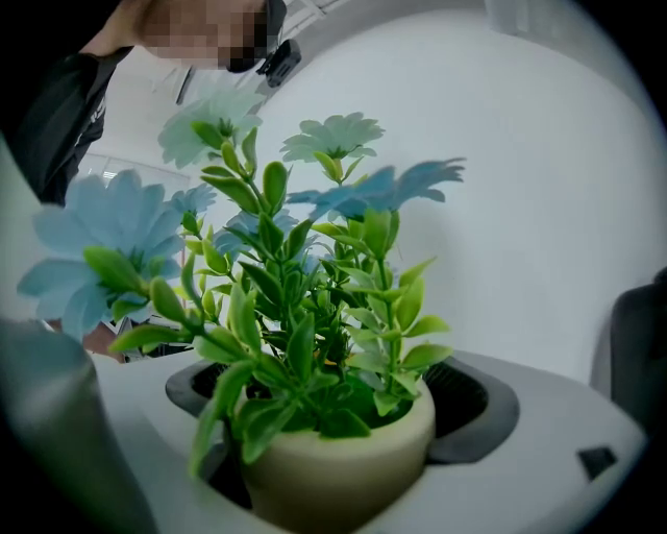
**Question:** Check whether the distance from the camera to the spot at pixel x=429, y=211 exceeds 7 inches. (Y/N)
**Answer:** Y

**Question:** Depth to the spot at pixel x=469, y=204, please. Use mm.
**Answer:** I'd say 226 millimetres.

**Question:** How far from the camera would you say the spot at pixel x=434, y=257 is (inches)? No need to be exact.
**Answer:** Somewhere near 10 inches.

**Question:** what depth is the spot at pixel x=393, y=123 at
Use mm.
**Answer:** The spot at pixel x=393, y=123 sits about 314 millimetres away.

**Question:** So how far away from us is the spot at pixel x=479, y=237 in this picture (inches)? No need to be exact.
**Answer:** Depth: 8 inches.

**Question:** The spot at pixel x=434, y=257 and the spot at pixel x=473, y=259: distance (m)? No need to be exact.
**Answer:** Close to 0.07 metres.

